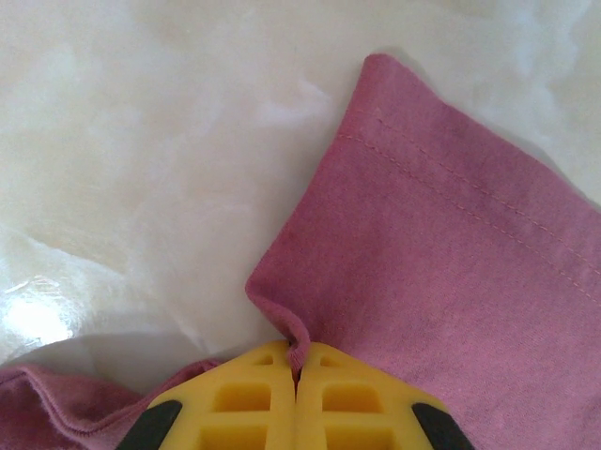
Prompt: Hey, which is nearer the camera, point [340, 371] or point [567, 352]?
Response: point [340, 371]

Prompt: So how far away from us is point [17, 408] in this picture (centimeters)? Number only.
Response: 9.1

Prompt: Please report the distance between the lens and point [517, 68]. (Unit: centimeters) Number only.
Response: 9.2

